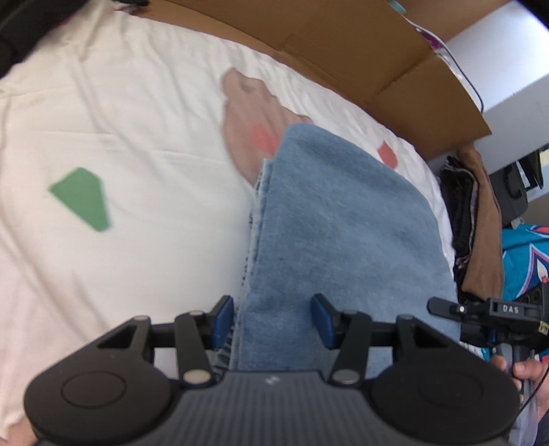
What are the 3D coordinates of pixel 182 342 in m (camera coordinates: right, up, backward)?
(-0.030, -0.033, -0.075)

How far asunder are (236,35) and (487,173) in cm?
57.8

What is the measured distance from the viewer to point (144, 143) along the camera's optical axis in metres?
0.17

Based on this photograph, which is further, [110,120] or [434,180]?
[434,180]

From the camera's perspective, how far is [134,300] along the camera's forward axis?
138mm

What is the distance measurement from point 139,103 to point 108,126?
3.9 cm

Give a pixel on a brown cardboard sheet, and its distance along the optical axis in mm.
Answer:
[343,45], 349 mm

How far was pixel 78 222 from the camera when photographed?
0.430 ft

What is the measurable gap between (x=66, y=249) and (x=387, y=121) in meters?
0.57

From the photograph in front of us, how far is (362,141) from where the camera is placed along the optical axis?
362 mm

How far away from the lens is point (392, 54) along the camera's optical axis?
336 mm

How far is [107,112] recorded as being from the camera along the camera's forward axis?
0.525 feet

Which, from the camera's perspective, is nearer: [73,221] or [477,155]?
[73,221]

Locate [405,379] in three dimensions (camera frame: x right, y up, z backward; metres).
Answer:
(0.035, -0.037, -0.053)

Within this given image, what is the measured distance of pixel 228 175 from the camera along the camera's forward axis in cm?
20.3

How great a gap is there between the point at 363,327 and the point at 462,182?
0.54 m

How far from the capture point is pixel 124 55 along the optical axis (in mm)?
183

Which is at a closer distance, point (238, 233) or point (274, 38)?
point (238, 233)

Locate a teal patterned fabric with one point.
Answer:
(522, 261)
